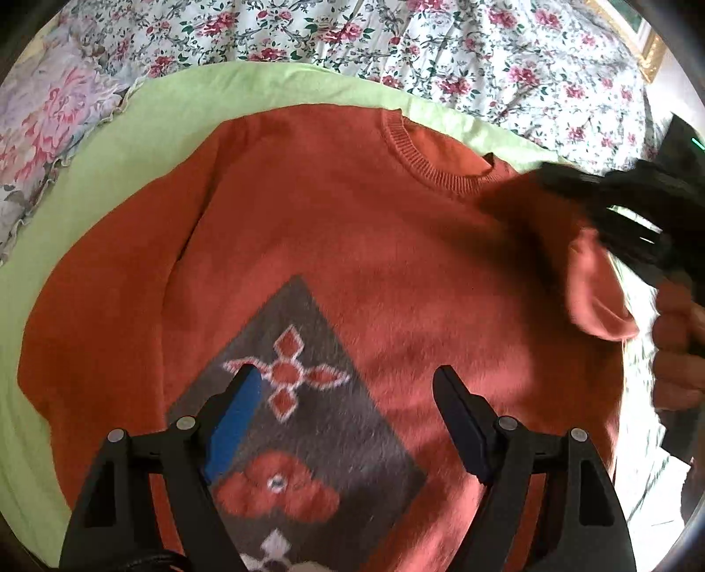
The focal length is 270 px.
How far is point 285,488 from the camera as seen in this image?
122 mm

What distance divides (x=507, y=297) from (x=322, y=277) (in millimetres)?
168

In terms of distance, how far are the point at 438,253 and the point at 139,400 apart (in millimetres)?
242

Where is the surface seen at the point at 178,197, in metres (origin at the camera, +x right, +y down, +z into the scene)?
(-0.136, -0.078, 0.177)

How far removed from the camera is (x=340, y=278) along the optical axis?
185mm

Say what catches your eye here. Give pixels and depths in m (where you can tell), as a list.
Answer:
- light green cloth (146, 145): 0.198 m
- orange sweater (335, 247): 0.194 m
- floral bedsheet (441, 49)
- pale flowered pillow (49, 119)

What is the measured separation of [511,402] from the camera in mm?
173

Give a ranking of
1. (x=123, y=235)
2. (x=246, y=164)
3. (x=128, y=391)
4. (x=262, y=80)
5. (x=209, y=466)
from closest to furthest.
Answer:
1. (x=209, y=466)
2. (x=128, y=391)
3. (x=123, y=235)
4. (x=246, y=164)
5. (x=262, y=80)

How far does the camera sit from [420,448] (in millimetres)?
146

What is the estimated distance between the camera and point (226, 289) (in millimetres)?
156

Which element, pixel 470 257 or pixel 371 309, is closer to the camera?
pixel 371 309

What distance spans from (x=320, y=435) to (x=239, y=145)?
0.24m

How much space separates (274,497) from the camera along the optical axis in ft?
0.39

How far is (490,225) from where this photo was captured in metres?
0.26

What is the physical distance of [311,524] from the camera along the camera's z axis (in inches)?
4.46

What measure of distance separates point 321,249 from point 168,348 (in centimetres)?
12.2

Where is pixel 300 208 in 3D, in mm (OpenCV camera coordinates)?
(-36, -66, 199)
